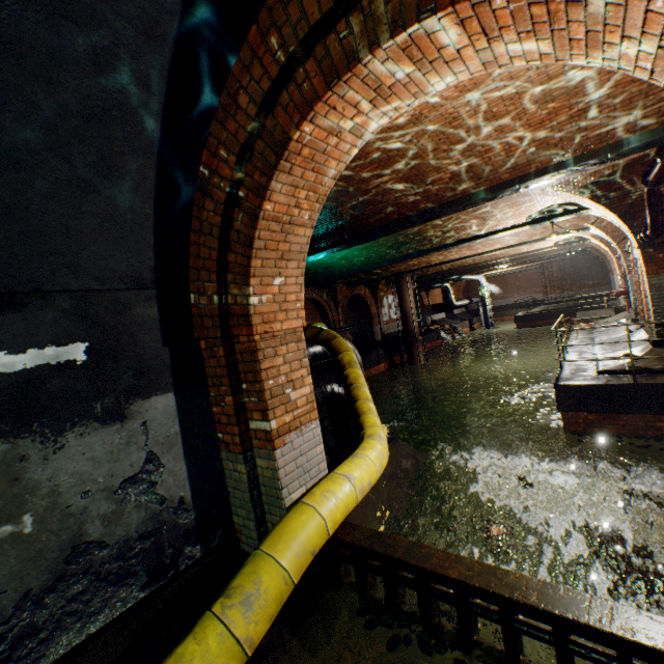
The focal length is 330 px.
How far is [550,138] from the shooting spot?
4.95 meters

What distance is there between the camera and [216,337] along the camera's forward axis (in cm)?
308

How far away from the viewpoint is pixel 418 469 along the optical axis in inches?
201

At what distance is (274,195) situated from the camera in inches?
107

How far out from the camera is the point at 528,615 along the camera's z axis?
2.08m

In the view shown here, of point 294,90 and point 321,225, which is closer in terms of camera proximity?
point 294,90

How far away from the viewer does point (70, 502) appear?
2424 millimetres

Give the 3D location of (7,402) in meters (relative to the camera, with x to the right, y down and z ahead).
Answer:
(-2.16, 0.47, 2.21)

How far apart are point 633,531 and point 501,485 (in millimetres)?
11527

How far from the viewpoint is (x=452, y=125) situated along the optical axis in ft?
14.5

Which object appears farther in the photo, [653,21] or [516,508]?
[516,508]

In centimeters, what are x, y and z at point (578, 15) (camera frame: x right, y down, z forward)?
(116, -149, 156)

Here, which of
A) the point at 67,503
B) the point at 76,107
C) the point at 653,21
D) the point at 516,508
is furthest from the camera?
the point at 516,508

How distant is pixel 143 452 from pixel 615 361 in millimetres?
10875

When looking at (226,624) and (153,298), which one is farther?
(153,298)

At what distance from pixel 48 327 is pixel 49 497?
1.20 meters

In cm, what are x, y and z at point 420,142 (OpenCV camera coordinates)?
(127, -271, 475)

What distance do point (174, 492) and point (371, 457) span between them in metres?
2.04

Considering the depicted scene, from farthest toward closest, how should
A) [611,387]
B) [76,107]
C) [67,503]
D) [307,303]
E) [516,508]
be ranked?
[307,303] > [516,508] > [611,387] > [67,503] > [76,107]

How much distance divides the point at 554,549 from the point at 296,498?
9.16ft

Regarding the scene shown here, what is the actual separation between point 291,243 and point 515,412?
2218cm

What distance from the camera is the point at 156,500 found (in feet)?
9.43

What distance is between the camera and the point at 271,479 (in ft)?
10.3
